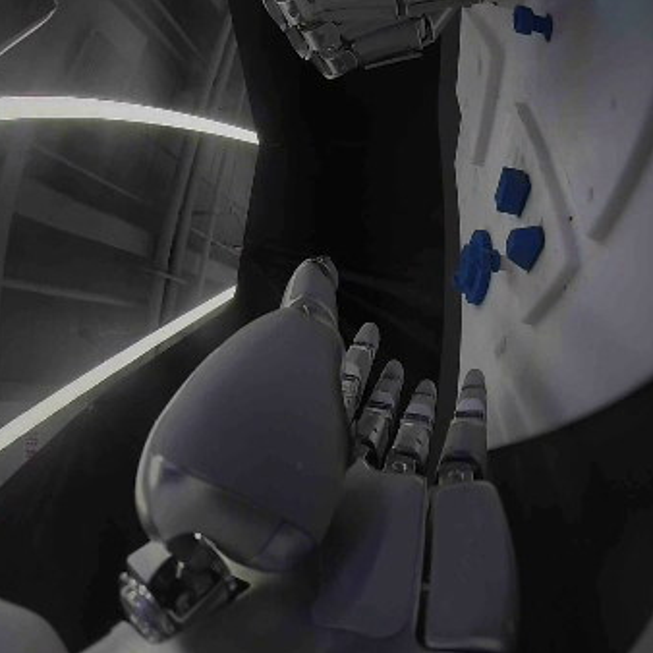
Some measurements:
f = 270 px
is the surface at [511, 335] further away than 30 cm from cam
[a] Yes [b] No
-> b
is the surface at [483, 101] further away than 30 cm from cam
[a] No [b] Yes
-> a
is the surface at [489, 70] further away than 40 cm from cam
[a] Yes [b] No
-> b
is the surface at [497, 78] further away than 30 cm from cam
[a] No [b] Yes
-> a
